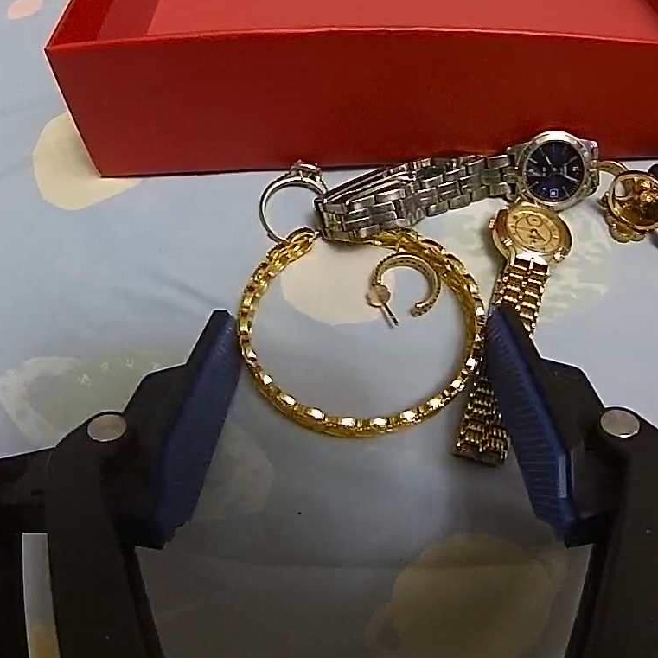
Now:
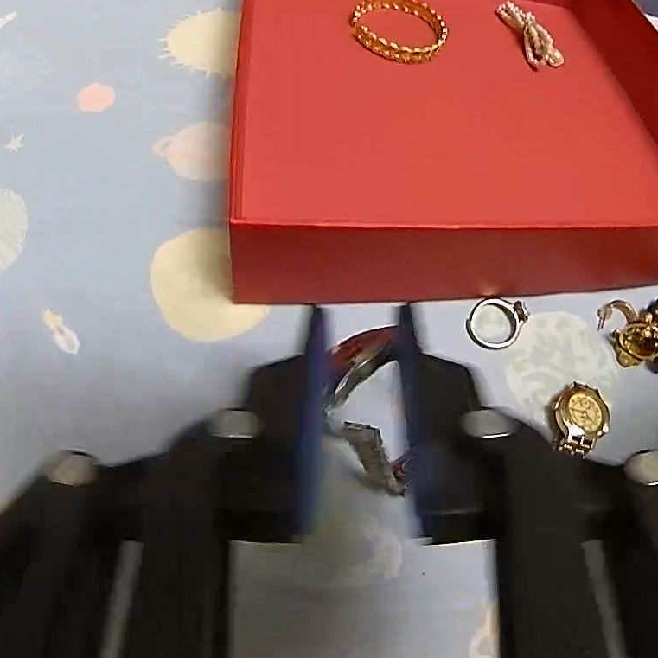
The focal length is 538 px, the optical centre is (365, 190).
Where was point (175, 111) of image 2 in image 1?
hidden
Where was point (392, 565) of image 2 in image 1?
[256, 493]
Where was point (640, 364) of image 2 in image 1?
[642, 238]
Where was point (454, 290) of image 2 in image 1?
[370, 137]
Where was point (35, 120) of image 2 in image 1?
out of view
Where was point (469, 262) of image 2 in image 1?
[375, 89]
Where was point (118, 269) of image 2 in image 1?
[8, 148]
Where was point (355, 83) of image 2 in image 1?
out of view
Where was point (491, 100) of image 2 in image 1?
out of view
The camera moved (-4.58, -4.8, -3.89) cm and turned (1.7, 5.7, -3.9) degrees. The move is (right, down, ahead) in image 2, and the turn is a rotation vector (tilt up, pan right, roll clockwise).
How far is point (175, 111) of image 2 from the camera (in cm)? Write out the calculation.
In image 1: hidden, so can't triangulate
Depth by eye ≈ 23.5 cm
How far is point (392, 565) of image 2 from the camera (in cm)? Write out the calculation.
In image 1: (256, 493)
Lens distortion: too large to triangulate
Depth by eye ≈ 13.5 cm
